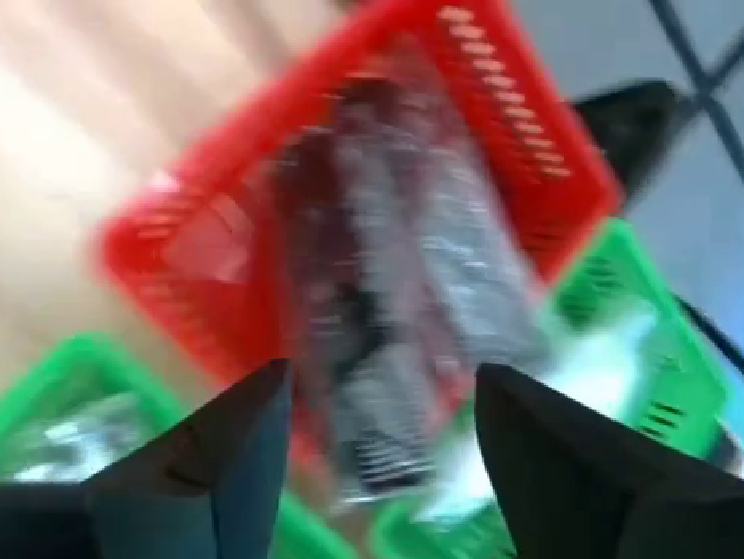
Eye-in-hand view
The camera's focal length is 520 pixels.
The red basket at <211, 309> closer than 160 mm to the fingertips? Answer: Yes
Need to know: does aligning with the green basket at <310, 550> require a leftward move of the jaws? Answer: Yes
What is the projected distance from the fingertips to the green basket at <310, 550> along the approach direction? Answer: Around 1.1 in
